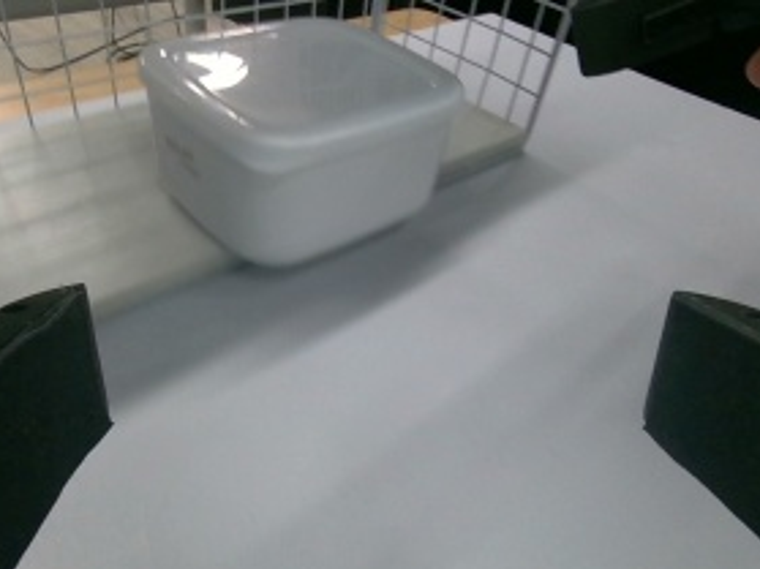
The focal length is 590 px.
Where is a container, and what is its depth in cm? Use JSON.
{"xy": [301, 110], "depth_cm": 23.5}
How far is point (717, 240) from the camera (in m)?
0.351
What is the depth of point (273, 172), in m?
0.227
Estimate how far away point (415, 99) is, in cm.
25.2
